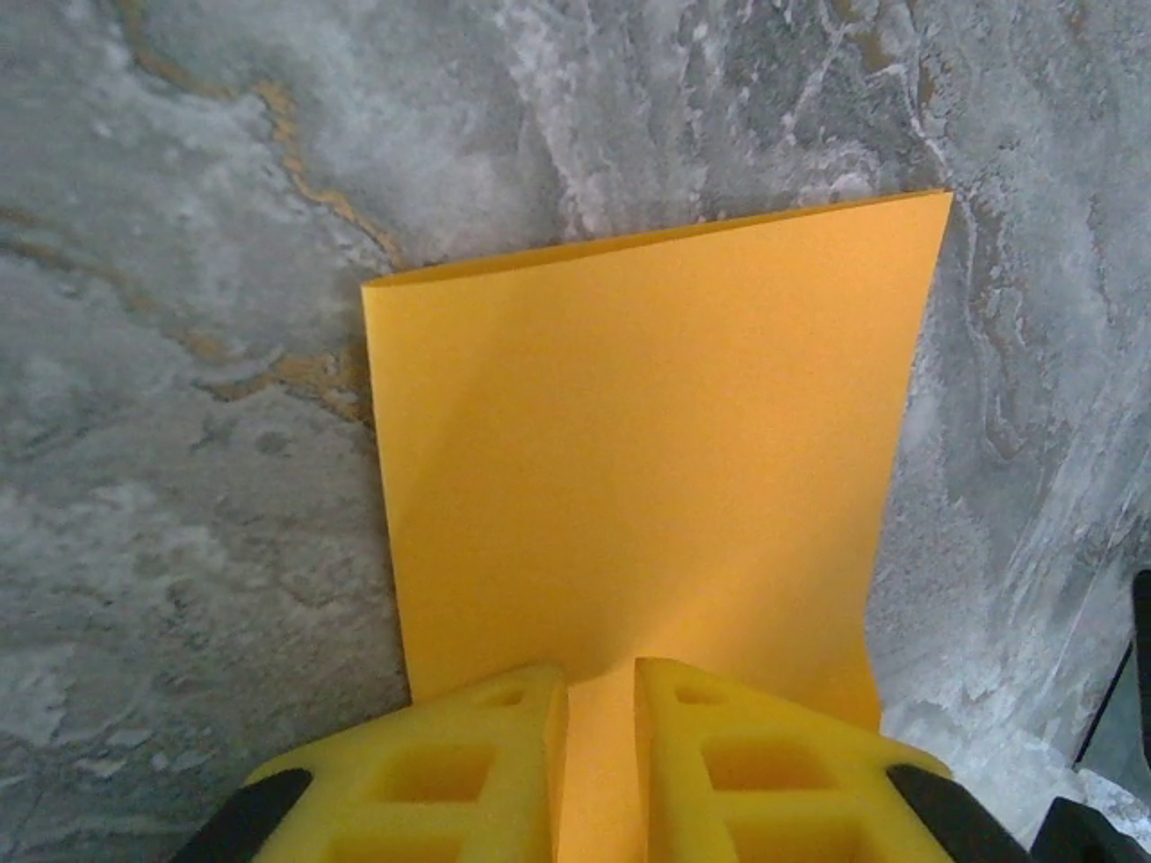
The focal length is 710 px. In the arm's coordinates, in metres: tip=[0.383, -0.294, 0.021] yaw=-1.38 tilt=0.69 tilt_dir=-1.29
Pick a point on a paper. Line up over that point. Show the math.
Paper: pixel (637, 432)
Where the gripper would land: (582, 687)
Offset right in the picture ≈ 0.008 m
Offset up in the picture ≈ 0.036 m
Picture right, in the arm's axes = (cos(yaw), sin(yaw)) = (cos(-1.38), sin(-1.38)) = (0.190, -0.982)
Picture up, in the arm's axes = (-sin(yaw), cos(yaw)) = (0.982, 0.190)
Move = offset right * picture right + offset up * picture up = 0.008 * (0.190, -0.982) + 0.036 * (0.982, 0.190) = (0.037, -0.001) m
Target = tip + move = (0.383, -0.294) + (0.037, -0.001) = (0.420, -0.295) m
Length of the move = sqrt(0.037^2 + (-0.001)^2) = 0.037 m
Lined up before moving (within 0.02 m)? 0.037 >= 0.02, so no
